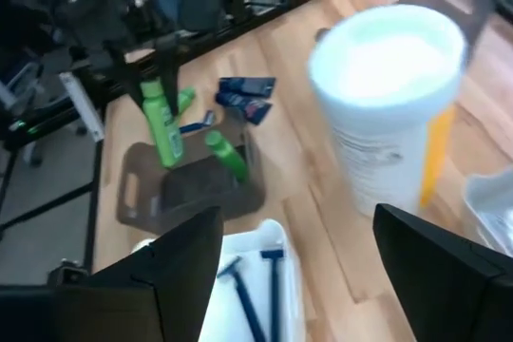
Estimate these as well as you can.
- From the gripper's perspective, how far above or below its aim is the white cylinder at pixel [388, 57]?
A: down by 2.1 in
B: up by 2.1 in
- B
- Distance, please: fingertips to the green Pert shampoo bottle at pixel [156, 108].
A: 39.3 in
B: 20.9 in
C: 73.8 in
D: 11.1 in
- D
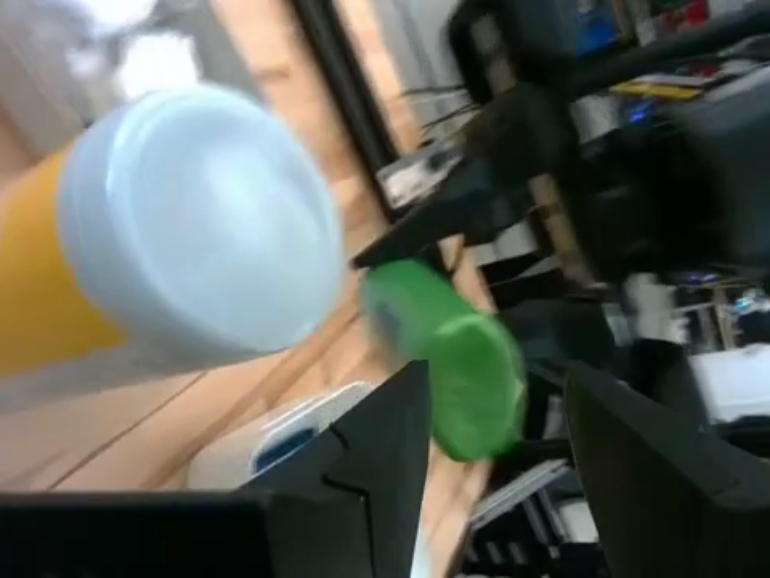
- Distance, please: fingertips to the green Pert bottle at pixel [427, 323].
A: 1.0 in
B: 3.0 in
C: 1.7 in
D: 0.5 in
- C
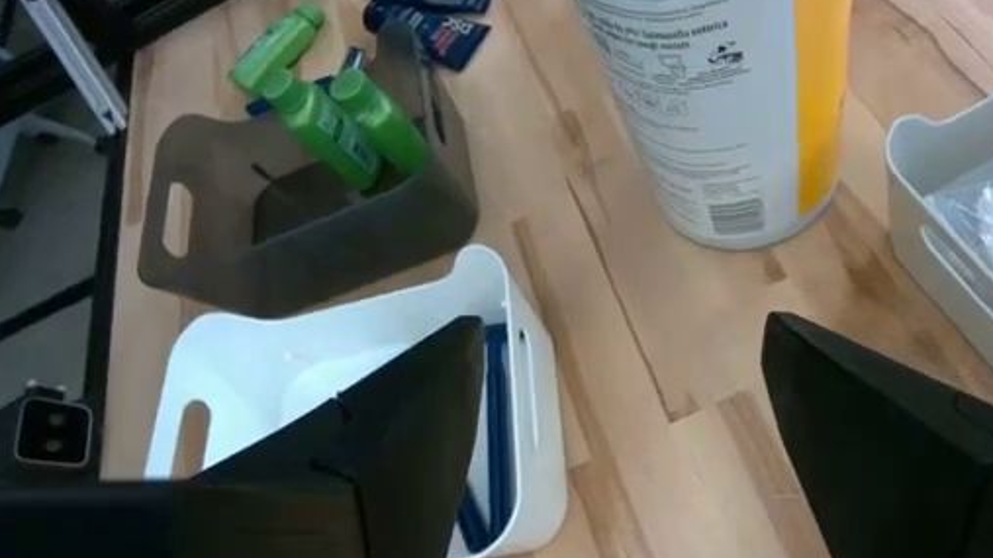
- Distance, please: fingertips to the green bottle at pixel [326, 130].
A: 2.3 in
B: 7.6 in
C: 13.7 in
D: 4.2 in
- C
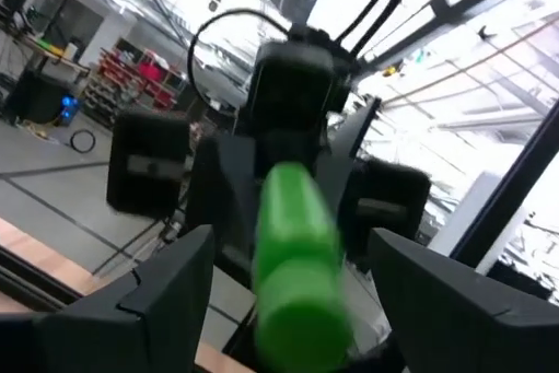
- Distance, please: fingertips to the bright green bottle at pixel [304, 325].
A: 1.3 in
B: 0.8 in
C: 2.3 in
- A
